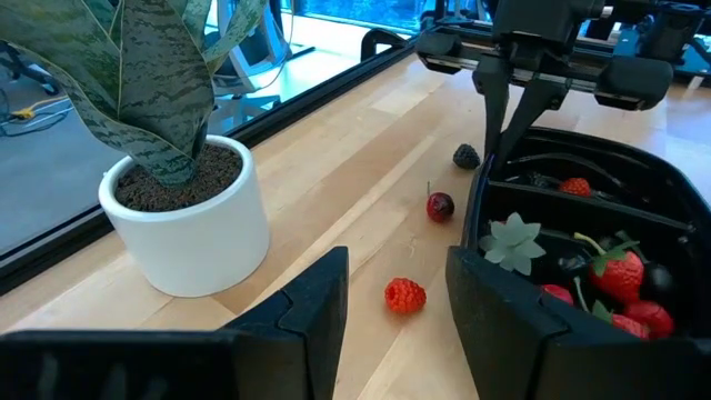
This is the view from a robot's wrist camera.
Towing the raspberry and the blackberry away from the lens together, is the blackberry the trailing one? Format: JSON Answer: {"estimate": "no"}
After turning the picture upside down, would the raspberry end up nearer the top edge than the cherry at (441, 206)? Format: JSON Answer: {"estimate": "yes"}
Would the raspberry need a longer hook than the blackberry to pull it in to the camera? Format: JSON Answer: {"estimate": "no"}
